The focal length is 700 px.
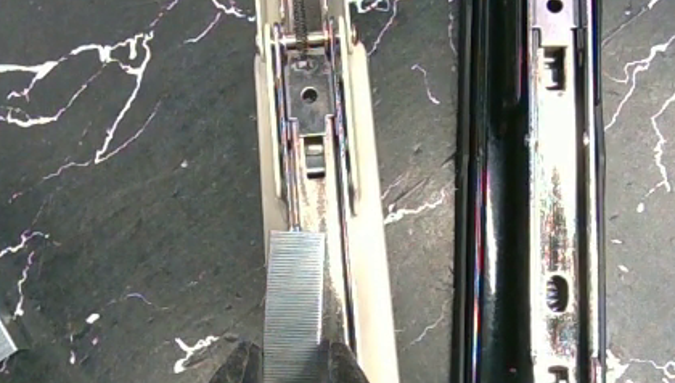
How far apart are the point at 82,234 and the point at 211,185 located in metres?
0.04

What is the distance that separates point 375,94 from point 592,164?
6.5cm

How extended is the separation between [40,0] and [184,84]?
2.02 inches

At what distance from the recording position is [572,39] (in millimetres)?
178

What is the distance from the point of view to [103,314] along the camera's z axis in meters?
0.20

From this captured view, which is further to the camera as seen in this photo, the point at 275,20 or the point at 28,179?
the point at 28,179

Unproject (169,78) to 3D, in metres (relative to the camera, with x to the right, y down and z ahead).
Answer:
(-0.050, -0.033, 0.210)

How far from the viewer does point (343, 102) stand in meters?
0.18

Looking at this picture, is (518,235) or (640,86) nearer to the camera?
(518,235)

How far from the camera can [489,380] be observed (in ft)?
0.60

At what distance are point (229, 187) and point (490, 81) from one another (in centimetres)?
7.9

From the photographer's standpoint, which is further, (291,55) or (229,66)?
(229,66)

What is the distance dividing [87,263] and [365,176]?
8.6cm

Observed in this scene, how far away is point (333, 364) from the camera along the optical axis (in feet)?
0.41

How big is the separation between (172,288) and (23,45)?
0.284 ft

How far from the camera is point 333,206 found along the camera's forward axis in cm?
17.7

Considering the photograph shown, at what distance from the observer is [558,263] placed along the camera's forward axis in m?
0.17

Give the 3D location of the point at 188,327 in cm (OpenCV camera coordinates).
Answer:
(-4.3, 4.0, 19.9)

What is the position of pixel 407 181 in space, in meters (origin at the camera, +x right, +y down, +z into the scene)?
(0.020, -0.002, 0.202)

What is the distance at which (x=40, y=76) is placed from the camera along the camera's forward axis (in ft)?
0.70

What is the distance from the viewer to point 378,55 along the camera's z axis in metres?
0.21
